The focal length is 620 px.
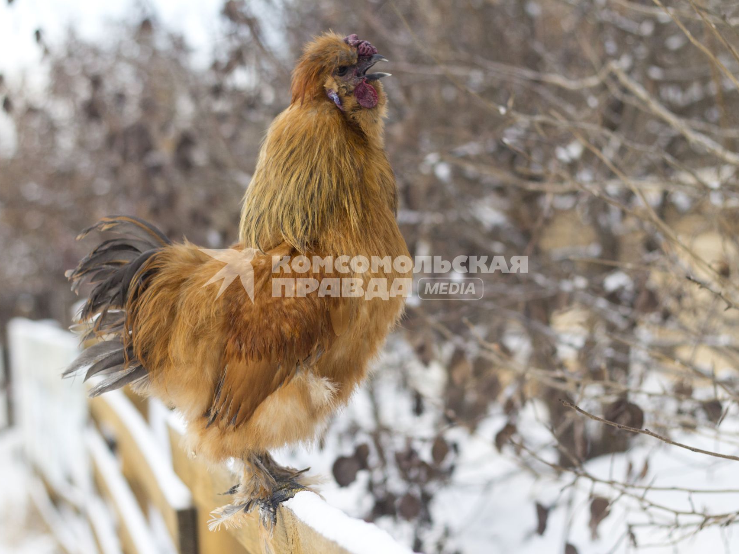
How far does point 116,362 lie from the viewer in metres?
2.32

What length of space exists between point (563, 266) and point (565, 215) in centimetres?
68

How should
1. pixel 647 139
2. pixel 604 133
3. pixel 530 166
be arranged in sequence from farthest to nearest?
pixel 647 139 > pixel 530 166 > pixel 604 133

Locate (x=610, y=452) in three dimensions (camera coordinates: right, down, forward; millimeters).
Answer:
(2007, 1460, 5202)

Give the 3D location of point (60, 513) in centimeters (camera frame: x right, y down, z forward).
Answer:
(-321, 246, 640)

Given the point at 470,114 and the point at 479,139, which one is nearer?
the point at 479,139

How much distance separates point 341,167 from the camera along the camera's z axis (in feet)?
6.56

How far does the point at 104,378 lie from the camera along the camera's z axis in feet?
7.81

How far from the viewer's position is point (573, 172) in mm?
4004

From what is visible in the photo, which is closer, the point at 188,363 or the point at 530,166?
the point at 188,363

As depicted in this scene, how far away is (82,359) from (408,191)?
2.16 m

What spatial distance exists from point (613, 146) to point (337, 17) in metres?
2.59

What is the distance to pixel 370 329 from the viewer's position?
2076mm

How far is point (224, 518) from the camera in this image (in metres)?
2.04

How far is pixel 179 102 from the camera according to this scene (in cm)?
747

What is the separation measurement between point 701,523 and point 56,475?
619 centimetres

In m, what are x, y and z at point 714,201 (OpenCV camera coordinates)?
(1.97, -0.43, 3.57)

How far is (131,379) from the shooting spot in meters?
2.31

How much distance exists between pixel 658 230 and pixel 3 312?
9873mm

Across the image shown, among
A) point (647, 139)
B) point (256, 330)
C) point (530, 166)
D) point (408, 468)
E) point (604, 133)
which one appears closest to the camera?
point (256, 330)

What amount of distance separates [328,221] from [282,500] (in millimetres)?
919

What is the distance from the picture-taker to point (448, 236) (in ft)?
14.7

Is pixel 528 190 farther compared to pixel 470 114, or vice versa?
pixel 470 114
